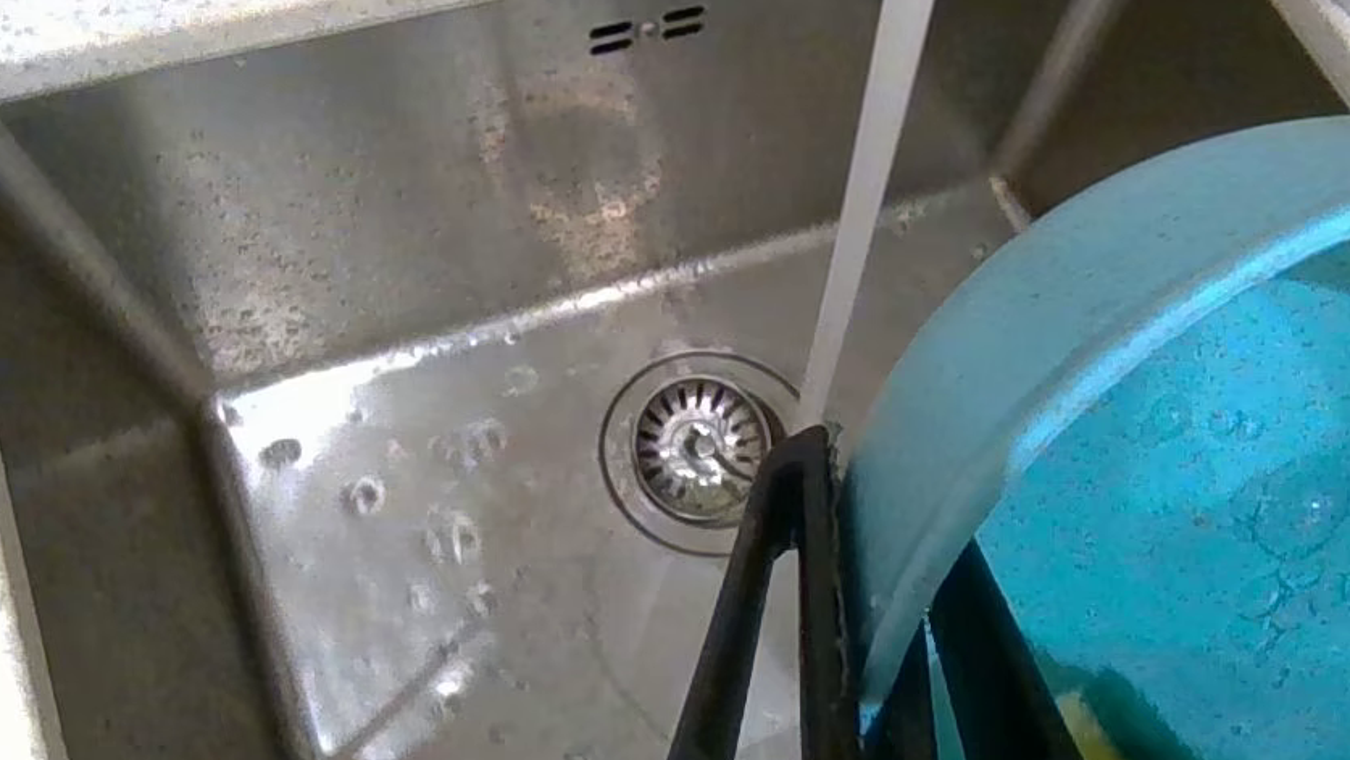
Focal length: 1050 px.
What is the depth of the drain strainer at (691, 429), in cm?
59.3
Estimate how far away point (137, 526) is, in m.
0.390
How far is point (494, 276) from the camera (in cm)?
52.1
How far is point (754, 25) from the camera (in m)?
0.437
